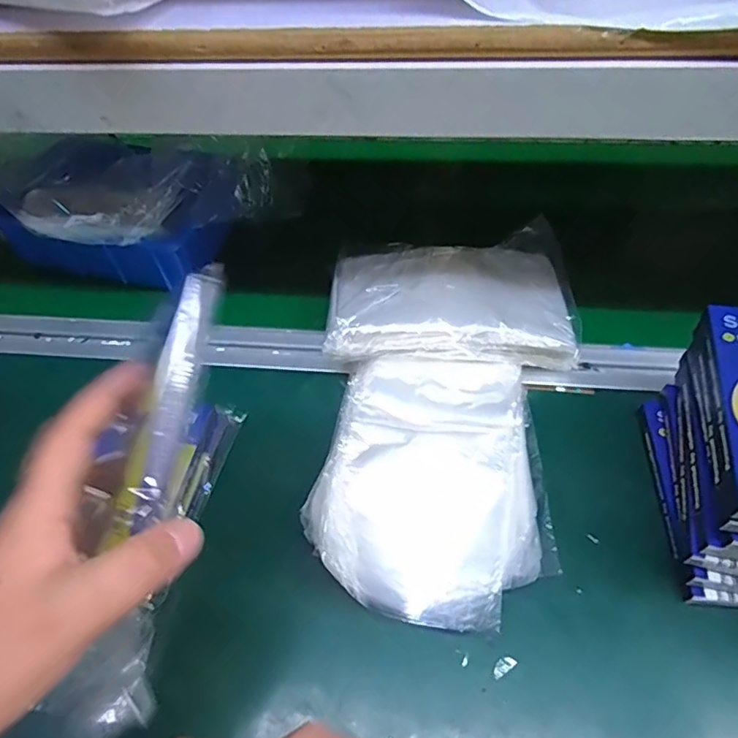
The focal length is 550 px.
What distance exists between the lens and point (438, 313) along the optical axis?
405 mm

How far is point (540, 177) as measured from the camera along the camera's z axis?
84.3 cm

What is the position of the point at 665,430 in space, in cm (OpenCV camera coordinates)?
(20.1, 4.1, 37.2)

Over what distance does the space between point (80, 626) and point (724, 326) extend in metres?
0.360

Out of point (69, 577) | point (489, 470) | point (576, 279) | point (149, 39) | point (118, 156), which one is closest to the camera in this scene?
point (69, 577)

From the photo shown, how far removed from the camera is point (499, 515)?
0.334 metres

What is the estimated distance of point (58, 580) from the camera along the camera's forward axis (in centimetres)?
19.8

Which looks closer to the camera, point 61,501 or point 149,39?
point 61,501

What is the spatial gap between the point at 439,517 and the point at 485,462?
0.156 ft

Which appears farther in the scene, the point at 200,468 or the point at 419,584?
the point at 200,468

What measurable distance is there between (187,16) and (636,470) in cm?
39.0

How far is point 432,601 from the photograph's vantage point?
0.316m

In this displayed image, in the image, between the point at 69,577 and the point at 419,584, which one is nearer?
the point at 69,577

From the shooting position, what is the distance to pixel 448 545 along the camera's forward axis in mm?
331

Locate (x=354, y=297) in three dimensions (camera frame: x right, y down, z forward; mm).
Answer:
(-11, -54, 418)

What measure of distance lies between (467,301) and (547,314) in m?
0.063

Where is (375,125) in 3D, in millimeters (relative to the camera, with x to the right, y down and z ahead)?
(4, -140, 315)

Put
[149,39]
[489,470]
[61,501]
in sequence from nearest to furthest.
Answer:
[61,501]
[149,39]
[489,470]

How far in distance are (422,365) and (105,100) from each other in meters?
0.265

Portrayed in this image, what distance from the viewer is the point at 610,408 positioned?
0.402 meters

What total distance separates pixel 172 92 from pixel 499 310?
0.256 metres

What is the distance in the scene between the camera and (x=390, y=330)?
1.292 ft

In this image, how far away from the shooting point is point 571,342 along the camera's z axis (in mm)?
403
